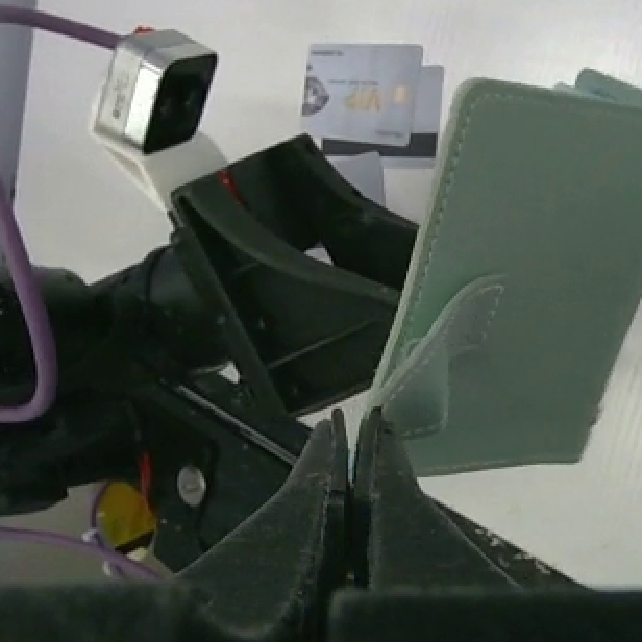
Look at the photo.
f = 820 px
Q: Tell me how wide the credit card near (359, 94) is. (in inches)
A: Approximately 2.1 in.
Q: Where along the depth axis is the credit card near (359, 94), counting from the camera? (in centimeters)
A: It's 46.1 cm away.
